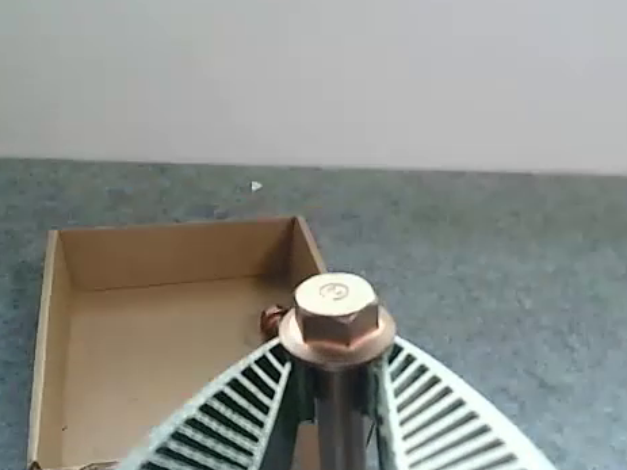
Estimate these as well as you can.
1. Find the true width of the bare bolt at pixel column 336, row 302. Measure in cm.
1.6 centimetres
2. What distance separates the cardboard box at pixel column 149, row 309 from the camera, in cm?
38.1 centimetres
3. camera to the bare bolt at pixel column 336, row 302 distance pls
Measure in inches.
4.5 inches
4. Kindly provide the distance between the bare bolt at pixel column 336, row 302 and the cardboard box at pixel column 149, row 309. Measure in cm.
29.4 centimetres
